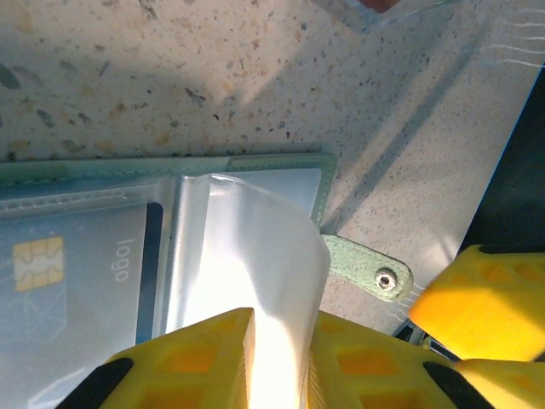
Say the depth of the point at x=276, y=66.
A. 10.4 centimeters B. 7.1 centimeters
A

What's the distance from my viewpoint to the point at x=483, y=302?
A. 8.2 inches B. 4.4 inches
B

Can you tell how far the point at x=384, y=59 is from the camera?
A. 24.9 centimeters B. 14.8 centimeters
B

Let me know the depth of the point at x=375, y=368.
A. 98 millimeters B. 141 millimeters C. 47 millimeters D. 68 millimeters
D

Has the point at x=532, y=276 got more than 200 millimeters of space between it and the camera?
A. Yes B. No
B

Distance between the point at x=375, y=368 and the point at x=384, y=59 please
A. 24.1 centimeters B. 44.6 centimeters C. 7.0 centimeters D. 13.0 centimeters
D

